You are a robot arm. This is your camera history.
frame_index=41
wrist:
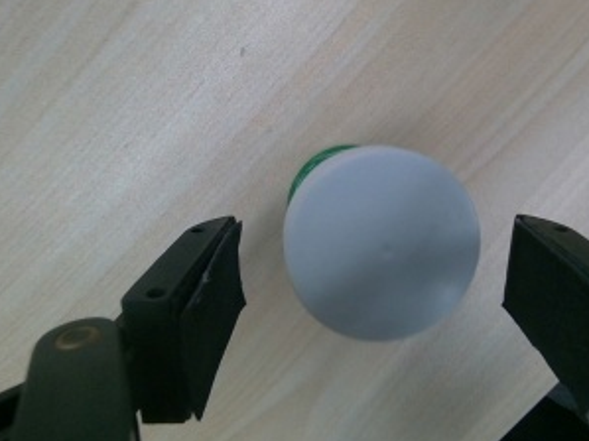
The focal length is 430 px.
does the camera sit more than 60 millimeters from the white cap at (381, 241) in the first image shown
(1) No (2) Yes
(2)
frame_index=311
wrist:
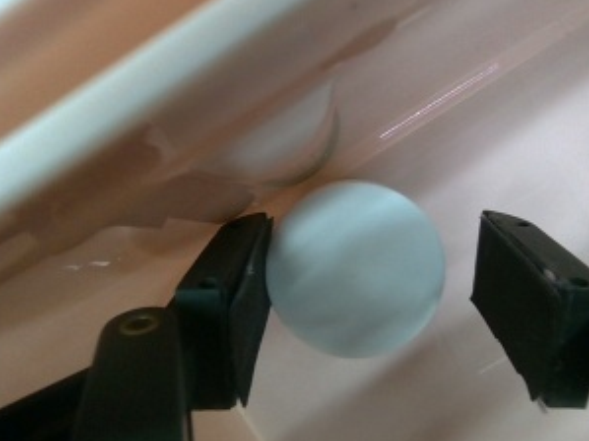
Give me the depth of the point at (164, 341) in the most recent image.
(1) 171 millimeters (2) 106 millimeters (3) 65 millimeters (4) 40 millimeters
(3)
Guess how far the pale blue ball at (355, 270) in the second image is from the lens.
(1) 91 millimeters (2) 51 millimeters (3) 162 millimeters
(1)
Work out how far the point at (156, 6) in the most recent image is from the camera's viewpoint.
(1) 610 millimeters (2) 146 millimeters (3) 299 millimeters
(2)
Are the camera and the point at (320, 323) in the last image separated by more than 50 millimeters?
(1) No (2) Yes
(2)
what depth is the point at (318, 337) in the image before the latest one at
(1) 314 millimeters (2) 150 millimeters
(2)
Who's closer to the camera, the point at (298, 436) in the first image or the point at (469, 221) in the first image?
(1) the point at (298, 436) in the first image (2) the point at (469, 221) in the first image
(2)
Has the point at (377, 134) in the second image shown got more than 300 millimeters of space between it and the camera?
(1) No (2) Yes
(1)
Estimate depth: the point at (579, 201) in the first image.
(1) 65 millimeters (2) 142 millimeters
(2)
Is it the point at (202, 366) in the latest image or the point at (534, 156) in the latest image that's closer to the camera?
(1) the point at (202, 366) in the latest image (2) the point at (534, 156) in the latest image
(1)
